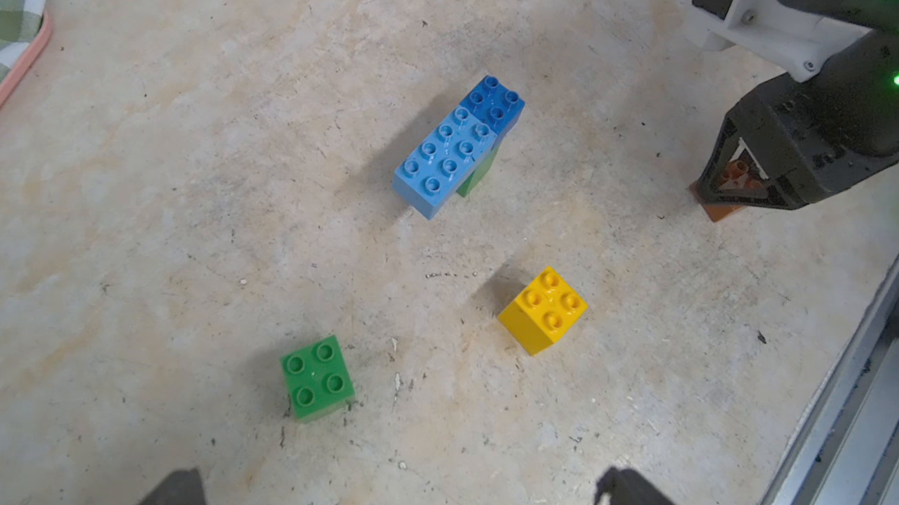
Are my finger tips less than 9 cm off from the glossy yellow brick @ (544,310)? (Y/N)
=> N.
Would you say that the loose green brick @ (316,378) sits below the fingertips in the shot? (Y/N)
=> N.
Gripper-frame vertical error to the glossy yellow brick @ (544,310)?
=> Down 73 mm.
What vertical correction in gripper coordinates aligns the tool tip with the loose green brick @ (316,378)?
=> Down 87 mm.
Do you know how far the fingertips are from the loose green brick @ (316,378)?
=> 150 mm.
